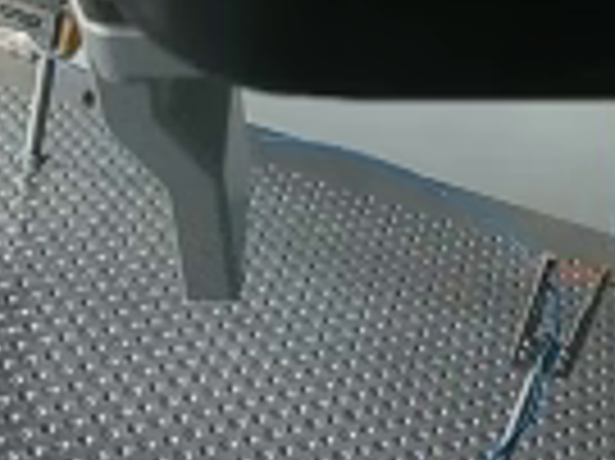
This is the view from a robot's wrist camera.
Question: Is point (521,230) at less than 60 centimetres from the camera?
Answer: No.

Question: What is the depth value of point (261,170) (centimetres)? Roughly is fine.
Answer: 104 centimetres.

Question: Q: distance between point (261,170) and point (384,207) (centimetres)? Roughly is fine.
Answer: 10 centimetres.

